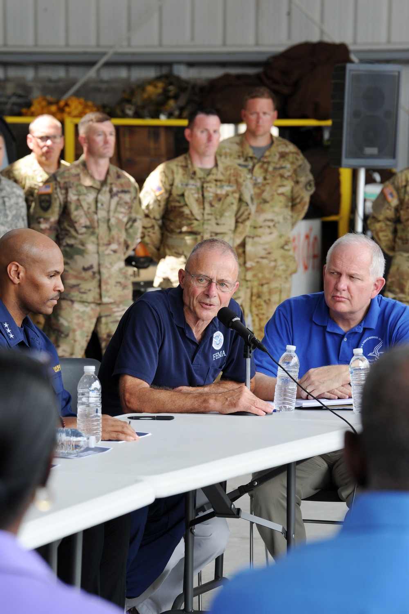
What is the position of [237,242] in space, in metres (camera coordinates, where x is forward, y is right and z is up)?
(10.95, 0.23, 0.45)

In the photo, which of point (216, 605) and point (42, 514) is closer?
point (216, 605)

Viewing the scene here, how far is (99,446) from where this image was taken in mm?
4172

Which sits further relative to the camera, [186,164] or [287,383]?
[186,164]

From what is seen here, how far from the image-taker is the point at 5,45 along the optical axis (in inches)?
747

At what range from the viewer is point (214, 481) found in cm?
363

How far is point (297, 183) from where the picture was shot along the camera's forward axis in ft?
37.2

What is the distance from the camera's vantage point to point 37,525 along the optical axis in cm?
287

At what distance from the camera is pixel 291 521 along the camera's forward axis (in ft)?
14.8

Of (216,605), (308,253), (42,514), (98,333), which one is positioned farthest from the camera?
(308,253)

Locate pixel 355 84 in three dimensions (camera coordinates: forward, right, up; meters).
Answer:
(10.61, 1.01, 1.49)

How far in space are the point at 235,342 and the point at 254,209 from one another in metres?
5.08

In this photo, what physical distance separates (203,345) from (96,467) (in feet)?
6.40

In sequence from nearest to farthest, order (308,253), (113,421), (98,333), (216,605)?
(216,605), (113,421), (98,333), (308,253)

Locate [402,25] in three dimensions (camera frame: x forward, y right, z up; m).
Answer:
(17.87, 2.23, 3.18)

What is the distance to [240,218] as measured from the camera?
1087 cm

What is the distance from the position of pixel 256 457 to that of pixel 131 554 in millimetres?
1023

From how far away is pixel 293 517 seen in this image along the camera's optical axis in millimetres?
4508

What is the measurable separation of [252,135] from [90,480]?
7898 millimetres

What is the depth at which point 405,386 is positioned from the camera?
172 centimetres

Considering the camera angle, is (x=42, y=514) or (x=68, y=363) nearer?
(x=42, y=514)

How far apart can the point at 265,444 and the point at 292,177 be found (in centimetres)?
724

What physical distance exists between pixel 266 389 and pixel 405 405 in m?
4.15
